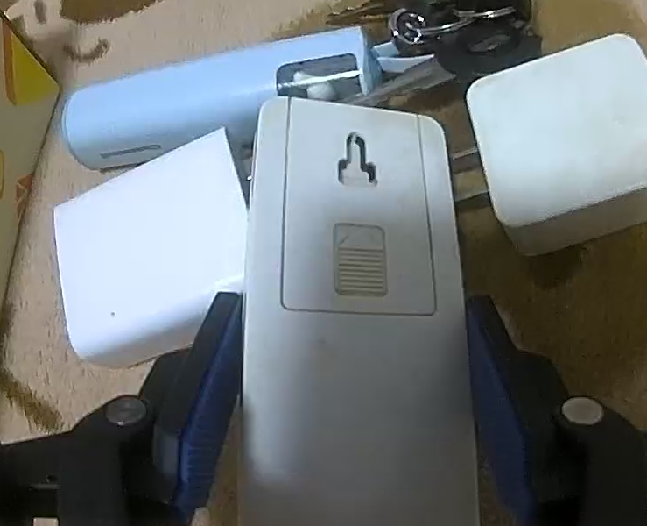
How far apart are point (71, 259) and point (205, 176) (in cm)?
4.8

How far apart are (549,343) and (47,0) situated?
1.014 feet

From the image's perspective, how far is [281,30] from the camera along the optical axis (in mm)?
190

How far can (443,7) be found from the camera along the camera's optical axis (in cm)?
15.1

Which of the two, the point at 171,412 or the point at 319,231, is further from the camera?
the point at 319,231

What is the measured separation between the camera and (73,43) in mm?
235

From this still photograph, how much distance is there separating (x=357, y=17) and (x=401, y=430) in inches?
5.61

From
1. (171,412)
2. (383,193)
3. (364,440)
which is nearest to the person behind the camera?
(171,412)

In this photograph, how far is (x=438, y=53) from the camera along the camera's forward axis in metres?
0.149

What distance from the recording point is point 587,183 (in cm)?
11.4

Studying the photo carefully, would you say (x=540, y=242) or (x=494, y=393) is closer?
(x=494, y=393)

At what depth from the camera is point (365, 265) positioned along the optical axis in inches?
4.62

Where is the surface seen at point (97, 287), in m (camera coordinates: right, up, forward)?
(-0.063, -0.009, 0.142)

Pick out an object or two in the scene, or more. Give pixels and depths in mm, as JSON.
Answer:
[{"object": "white rounded adapter", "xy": [579, 139], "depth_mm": 118}, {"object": "pale blue tube", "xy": [215, 100], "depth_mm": 158}, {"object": "grey remote", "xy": [355, 332], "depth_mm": 112}, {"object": "white block", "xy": [150, 249], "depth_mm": 142}]

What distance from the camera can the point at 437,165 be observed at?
0.429 ft

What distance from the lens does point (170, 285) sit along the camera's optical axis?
13.7cm

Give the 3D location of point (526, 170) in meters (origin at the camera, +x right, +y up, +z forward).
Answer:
(0.049, 0.021, 0.122)
